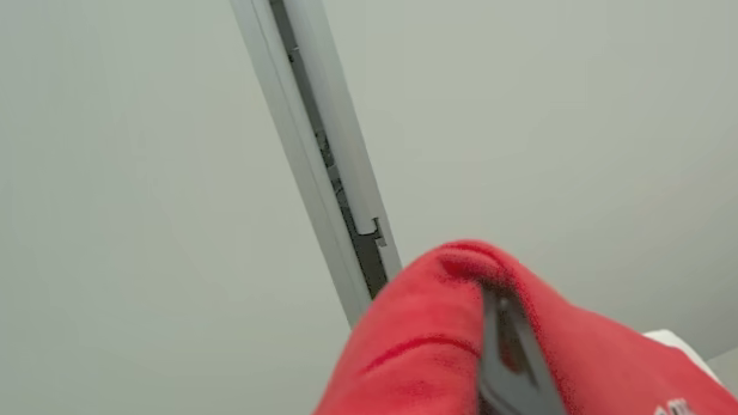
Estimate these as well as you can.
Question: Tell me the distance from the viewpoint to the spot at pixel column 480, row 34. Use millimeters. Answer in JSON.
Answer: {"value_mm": 610}

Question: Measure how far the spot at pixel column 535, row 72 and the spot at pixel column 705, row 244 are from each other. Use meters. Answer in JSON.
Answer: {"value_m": 0.351}

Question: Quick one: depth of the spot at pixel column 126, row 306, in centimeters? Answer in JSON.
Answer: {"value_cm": 60.3}

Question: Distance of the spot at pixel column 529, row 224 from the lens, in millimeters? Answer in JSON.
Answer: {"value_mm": 671}

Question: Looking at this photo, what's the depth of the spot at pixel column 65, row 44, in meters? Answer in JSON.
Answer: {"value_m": 0.549}

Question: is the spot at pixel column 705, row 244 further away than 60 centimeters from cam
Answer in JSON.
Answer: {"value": true}

